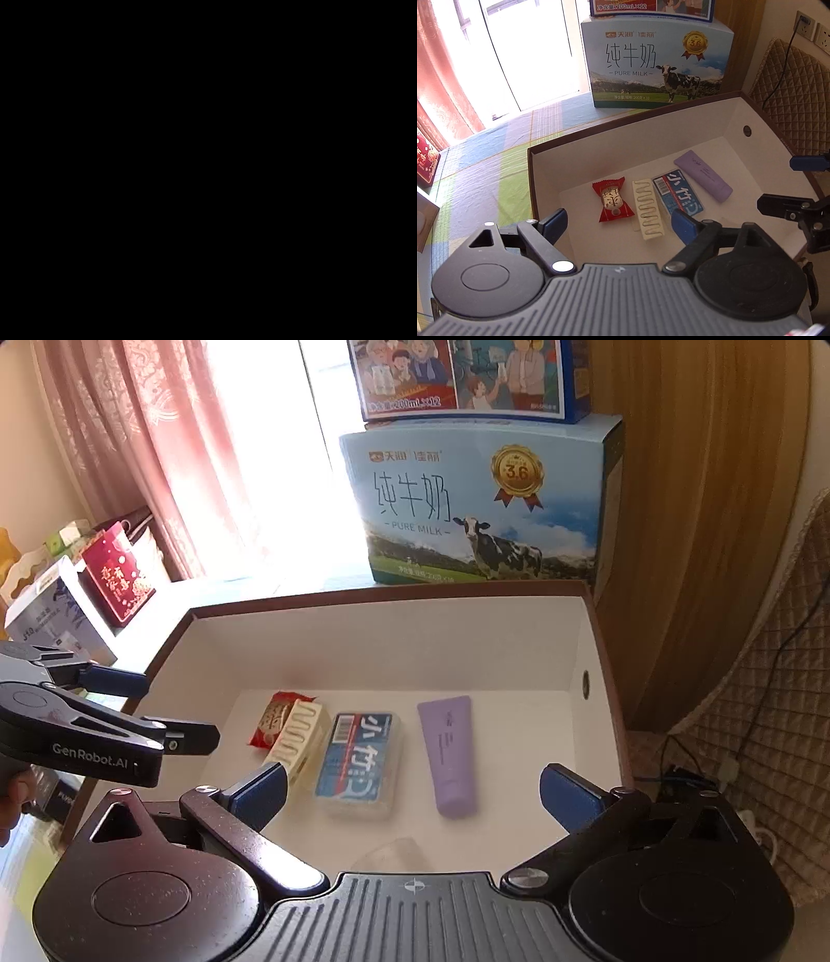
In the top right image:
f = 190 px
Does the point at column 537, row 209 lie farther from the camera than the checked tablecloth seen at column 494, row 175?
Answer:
No
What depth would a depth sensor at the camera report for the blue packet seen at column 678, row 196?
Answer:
26.1 cm
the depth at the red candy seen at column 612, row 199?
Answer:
26.9 cm
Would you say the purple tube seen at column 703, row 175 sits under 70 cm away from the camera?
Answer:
Yes
